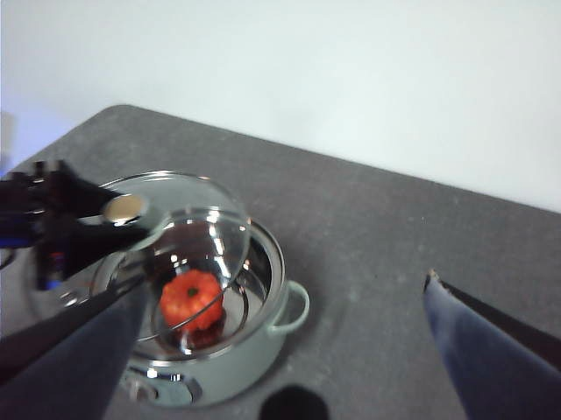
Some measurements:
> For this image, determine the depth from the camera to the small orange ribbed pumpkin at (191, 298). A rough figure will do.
0.49 m.
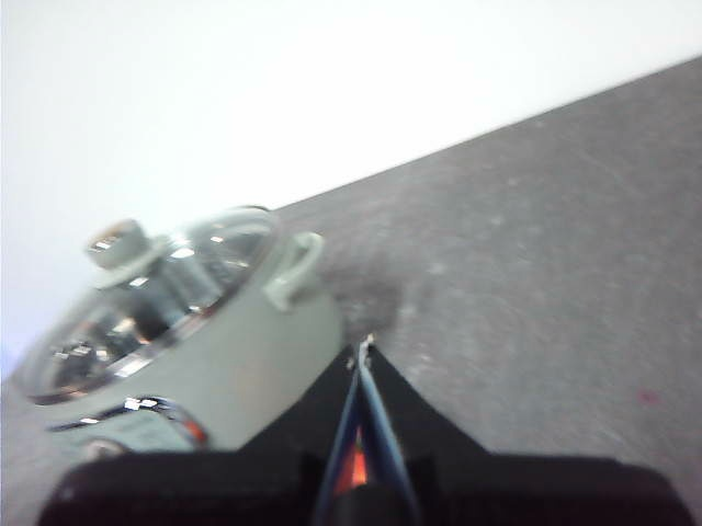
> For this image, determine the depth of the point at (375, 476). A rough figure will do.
0.11 m.
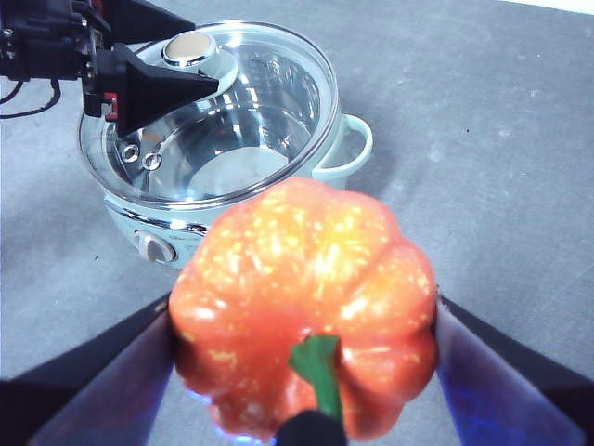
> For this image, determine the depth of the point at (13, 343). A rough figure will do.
0.43 m.
